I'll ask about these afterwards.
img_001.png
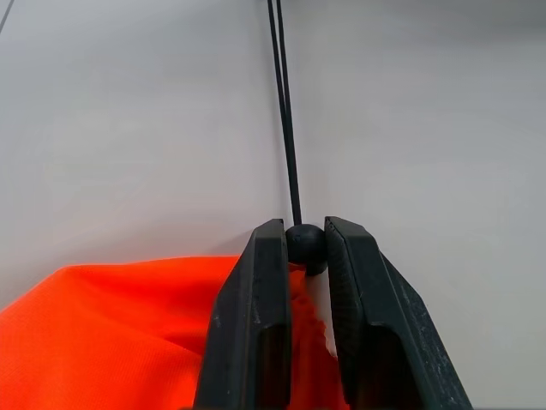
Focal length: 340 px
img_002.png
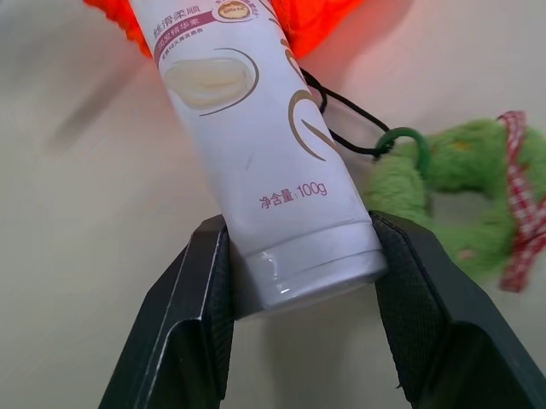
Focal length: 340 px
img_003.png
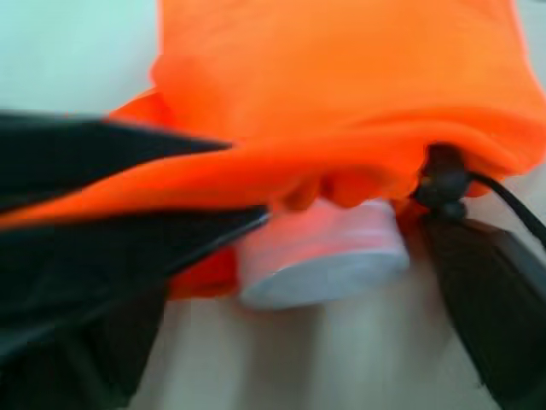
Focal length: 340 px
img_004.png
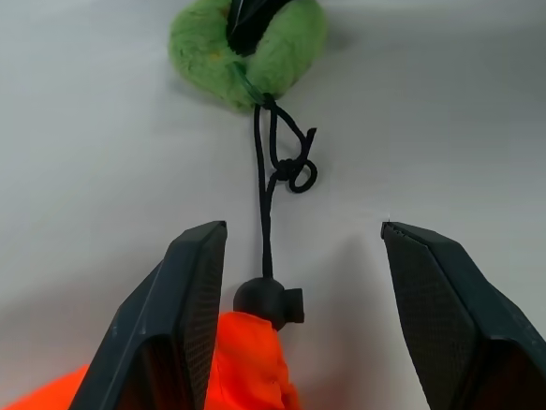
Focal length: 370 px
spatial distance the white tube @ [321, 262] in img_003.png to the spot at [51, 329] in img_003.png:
51 mm
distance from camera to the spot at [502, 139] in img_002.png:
107 mm
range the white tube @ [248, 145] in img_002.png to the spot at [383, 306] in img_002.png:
52 mm
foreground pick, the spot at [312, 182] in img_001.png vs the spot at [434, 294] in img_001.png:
the spot at [434, 294] in img_001.png
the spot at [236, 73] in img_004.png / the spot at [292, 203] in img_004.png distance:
57 mm
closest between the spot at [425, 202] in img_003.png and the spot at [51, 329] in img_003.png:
the spot at [51, 329] in img_003.png
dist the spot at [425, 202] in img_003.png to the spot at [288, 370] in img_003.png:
57 mm
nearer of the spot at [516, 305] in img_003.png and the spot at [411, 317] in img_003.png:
the spot at [516, 305] in img_003.png
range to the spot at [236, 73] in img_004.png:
145 mm
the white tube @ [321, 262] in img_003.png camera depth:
73 mm
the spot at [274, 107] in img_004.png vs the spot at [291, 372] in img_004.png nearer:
the spot at [291, 372] in img_004.png
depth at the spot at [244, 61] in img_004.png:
147 mm
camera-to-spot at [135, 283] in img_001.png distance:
97 mm
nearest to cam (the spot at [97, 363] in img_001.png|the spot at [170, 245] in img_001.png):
the spot at [97, 363] in img_001.png
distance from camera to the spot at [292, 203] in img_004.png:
130 mm
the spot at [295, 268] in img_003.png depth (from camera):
72 mm
